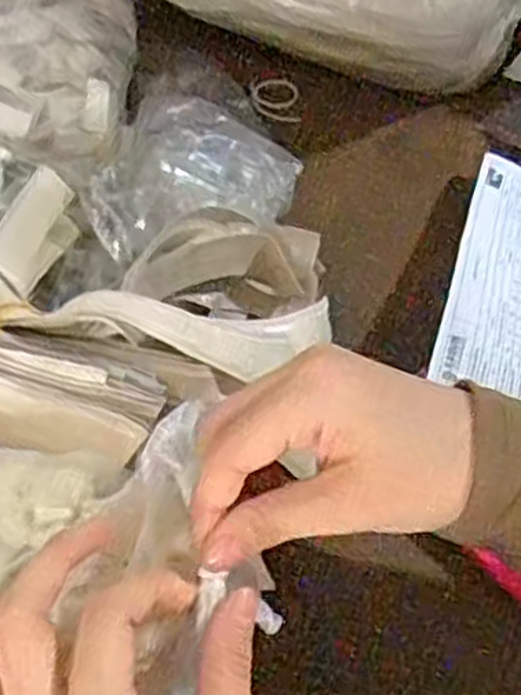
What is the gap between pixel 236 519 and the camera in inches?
12.09

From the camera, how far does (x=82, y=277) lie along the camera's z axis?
0.50 meters

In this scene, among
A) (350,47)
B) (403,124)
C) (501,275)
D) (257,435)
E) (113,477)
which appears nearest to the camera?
(257,435)

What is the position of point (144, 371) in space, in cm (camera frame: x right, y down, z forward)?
(-5.1, 1.0, 38.1)

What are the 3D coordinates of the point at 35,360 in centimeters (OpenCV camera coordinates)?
(-9.7, 0.5, 37.6)

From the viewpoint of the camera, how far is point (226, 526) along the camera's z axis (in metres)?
0.31

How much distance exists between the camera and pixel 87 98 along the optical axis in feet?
1.66

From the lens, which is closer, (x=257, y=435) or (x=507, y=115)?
(x=257, y=435)

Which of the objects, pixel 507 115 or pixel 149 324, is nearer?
pixel 149 324

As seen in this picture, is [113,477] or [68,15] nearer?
[113,477]

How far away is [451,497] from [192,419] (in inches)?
4.18

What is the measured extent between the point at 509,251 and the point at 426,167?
0.12 m

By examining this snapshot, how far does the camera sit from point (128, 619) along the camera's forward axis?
29.4 cm

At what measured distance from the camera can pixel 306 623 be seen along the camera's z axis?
0.38m

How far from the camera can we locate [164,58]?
57.5cm

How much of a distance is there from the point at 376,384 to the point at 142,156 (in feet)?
0.83

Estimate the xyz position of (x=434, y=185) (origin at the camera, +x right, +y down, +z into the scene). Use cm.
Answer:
(11.9, -11.1, 56.8)

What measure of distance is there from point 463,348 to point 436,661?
5.59 inches

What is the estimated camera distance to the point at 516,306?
44.6cm

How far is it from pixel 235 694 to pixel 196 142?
0.32 meters

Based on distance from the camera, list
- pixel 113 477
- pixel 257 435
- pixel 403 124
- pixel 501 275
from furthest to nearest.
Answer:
pixel 403 124
pixel 501 275
pixel 113 477
pixel 257 435

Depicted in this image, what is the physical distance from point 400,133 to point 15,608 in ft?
1.31

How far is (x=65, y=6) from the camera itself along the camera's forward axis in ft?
1.73
